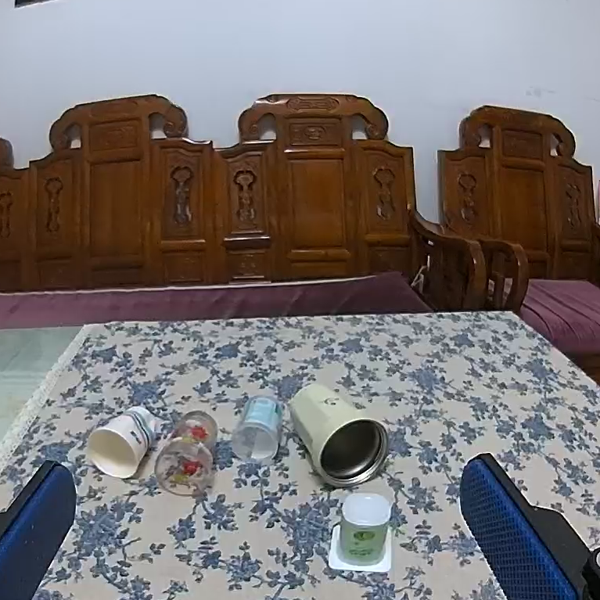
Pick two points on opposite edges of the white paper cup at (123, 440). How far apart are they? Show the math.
True size ≈ 6.4 cm
Opposite edges: (100, 426), (145, 453)
Size in the image = √((145 - 100)² + (453 - 426)²) = 52 px
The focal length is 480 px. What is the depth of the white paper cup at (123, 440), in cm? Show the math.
Depth = focal length · true size / size in the image = 480 · 6.4 / 52 = 59.1 cm
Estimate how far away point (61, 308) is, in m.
1.453
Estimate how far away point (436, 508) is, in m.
0.502
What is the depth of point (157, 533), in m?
0.483
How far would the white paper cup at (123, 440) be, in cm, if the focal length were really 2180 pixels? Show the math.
Depth = focal length · true size / size in the image = 2180 · 6.4 / 52 = 268.3 cm
